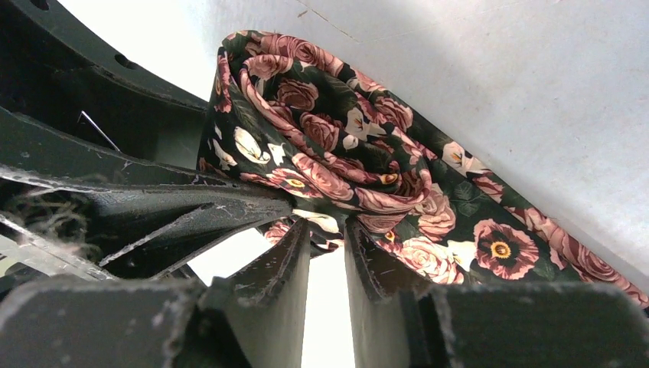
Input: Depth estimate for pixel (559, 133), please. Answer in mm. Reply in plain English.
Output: Its depth is about 105 mm.
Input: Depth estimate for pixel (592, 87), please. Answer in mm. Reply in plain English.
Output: Its depth is about 95 mm.
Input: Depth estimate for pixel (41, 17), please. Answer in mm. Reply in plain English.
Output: Its depth is about 116 mm.
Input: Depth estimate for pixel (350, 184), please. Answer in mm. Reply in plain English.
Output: Its depth is about 115 mm.
